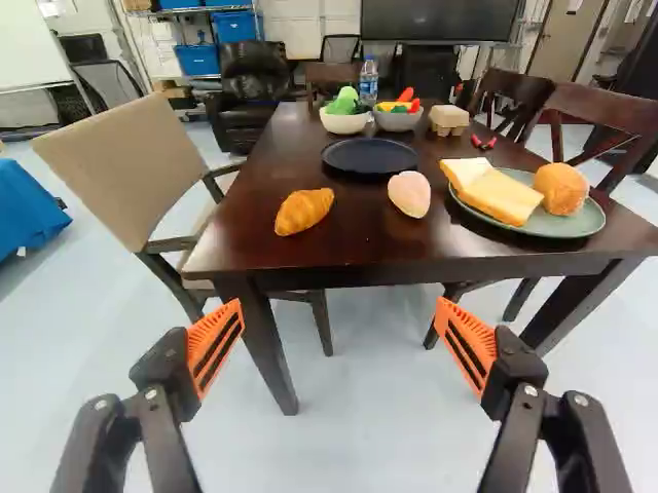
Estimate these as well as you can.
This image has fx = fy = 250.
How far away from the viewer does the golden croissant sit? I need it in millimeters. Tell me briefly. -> 396mm from the camera.
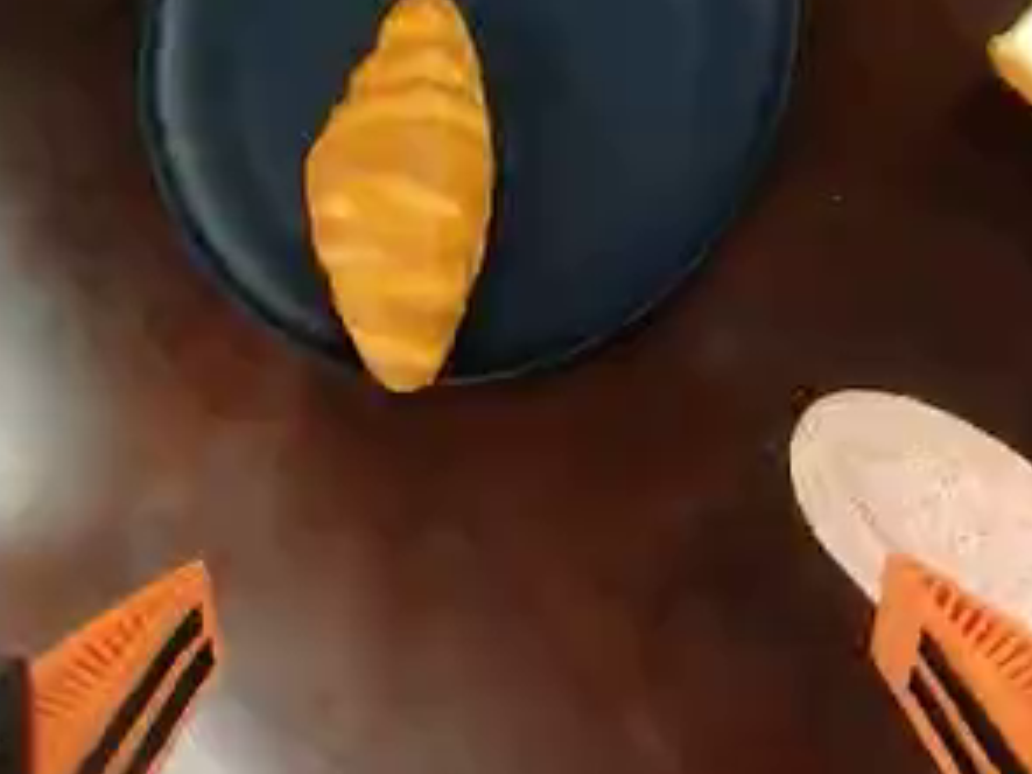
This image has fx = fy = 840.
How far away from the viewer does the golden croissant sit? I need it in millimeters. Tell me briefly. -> 283mm from the camera.
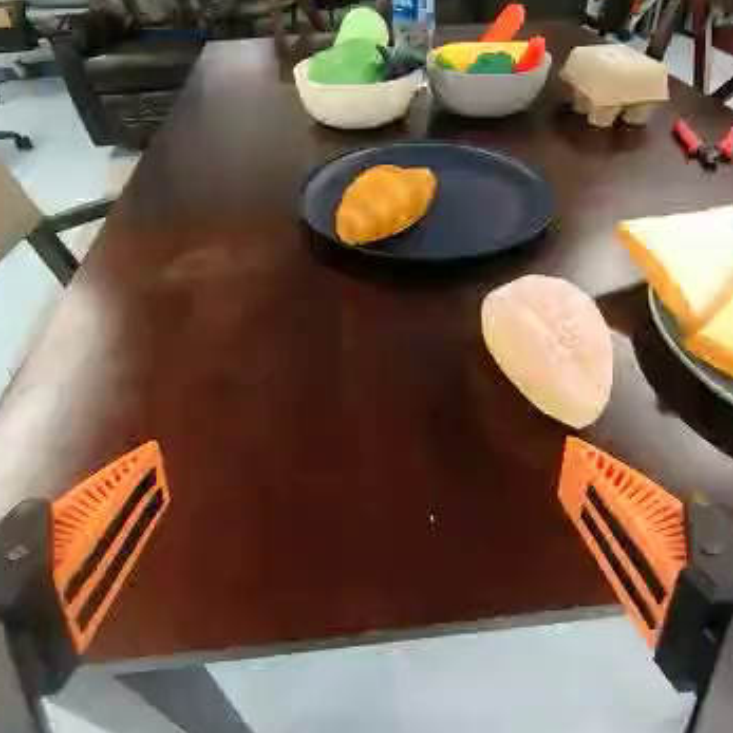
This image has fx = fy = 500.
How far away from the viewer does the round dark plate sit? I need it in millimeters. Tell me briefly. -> 515mm from the camera.
